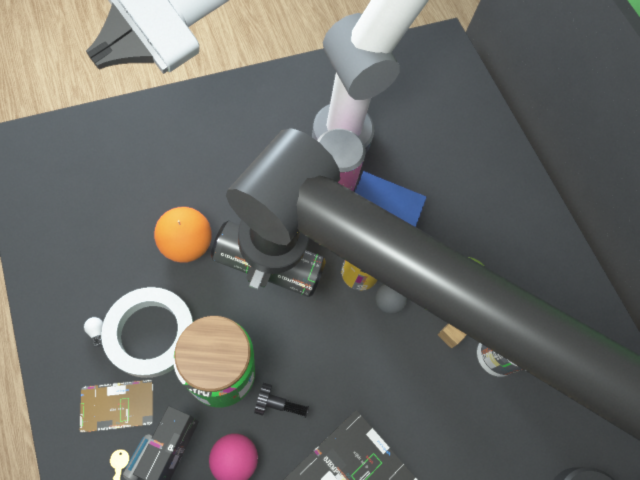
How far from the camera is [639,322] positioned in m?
0.848

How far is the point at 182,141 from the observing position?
83.5 centimetres

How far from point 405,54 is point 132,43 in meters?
0.555

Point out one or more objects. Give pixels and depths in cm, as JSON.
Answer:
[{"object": "bolt", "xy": [277, 403], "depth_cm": 67.6}, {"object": "jar", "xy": [215, 361], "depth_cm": 57.6}]

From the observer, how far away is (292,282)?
659 mm

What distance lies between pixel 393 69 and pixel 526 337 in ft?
1.323

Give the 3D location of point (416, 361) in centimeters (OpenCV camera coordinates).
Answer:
(13.0, 16.4, 74.0)

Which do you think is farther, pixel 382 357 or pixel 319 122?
pixel 319 122

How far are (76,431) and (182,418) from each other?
0.164 metres

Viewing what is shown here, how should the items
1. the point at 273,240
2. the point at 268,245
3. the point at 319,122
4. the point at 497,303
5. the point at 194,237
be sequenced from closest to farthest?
the point at 497,303 < the point at 273,240 < the point at 268,245 < the point at 194,237 < the point at 319,122

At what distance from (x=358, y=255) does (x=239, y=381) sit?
237mm

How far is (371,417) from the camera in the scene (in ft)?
2.318

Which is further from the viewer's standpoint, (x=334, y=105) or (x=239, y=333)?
(x=334, y=105)

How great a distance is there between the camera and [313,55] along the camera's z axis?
0.922 m

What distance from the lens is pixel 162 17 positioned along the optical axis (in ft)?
1.676

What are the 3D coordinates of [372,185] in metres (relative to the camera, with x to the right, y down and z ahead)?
(0.074, -0.077, 0.777)

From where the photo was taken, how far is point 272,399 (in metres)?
0.678

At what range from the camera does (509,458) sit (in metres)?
0.704
